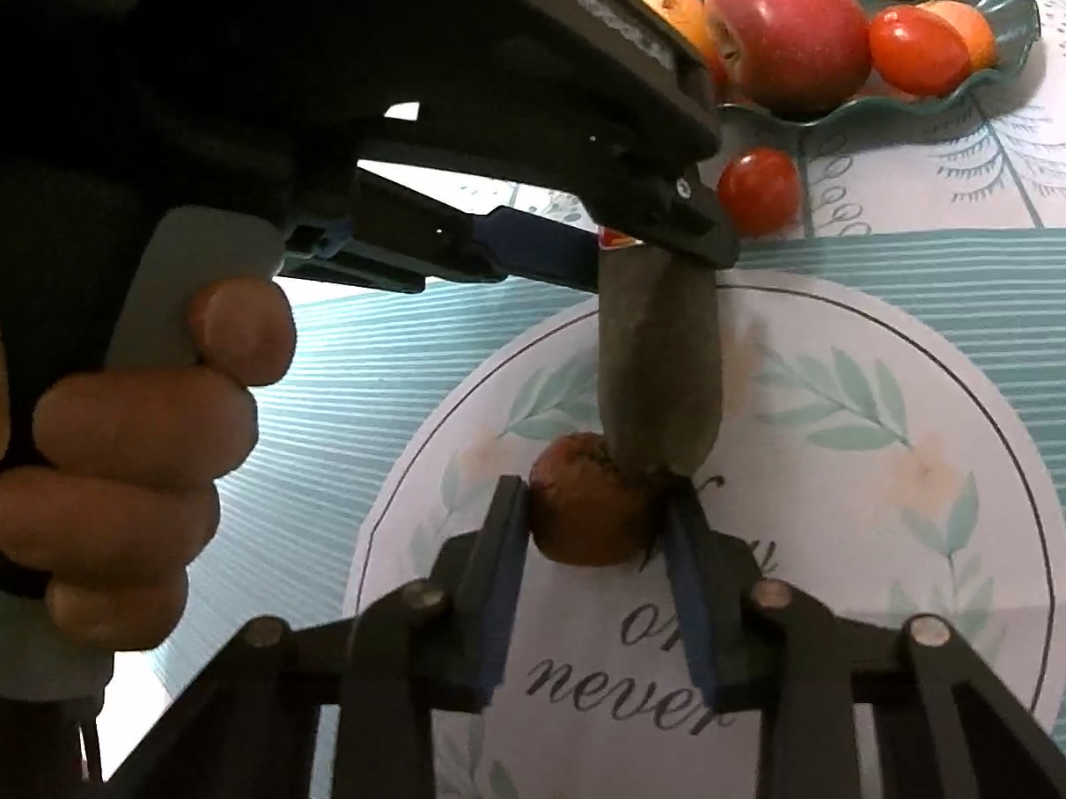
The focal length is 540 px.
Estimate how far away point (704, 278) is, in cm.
13.9
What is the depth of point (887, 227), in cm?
14.8
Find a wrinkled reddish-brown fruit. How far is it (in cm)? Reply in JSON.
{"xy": [589, 517], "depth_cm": 11.2}
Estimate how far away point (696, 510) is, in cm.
10.5
